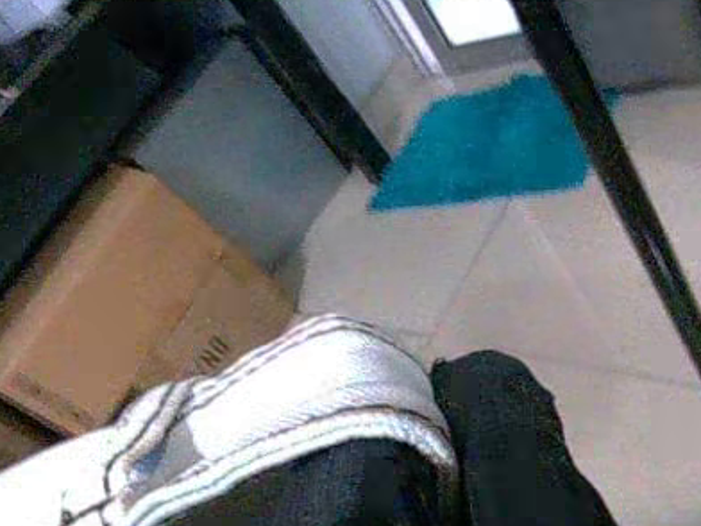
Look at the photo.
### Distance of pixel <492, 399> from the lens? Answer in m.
~0.076 metres

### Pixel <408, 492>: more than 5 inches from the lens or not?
No

